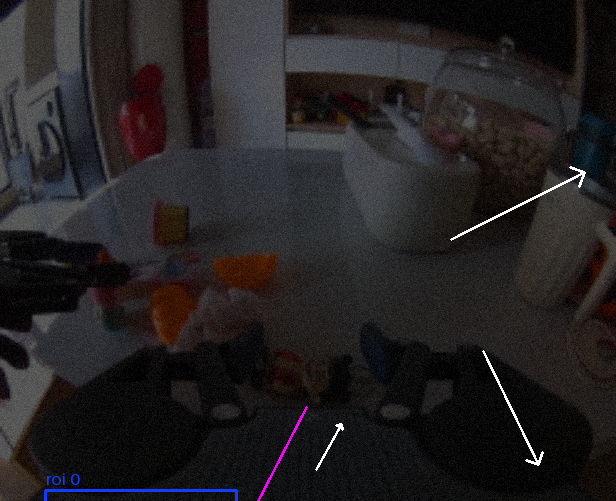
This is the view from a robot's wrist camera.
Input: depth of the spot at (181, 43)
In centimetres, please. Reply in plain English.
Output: That's 119 cm.
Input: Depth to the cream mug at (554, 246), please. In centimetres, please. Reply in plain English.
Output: I'd say 19 cm.
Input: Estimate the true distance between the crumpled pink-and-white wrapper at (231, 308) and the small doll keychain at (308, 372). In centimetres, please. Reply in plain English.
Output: Looks like 6 cm.
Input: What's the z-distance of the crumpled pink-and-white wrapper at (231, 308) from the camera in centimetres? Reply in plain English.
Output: It's 18 cm away.
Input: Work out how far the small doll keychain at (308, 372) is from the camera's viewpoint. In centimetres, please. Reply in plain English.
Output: Depth: 16 cm.
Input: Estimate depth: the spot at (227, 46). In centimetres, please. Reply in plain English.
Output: It's about 115 cm away.
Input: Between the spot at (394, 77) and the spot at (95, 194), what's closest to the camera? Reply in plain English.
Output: Going with the spot at (95, 194).
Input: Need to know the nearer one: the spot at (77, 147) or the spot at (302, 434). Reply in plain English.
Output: It looks like the spot at (302, 434) is nearer.
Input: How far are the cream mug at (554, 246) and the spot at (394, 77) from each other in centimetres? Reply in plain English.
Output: Around 131 cm, point to point.
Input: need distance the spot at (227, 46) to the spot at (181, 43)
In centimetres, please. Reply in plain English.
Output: About 35 cm.
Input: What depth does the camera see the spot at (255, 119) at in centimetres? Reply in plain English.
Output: 140 cm from the camera.
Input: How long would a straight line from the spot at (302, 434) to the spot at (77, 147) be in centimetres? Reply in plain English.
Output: Estimated: 198 cm.
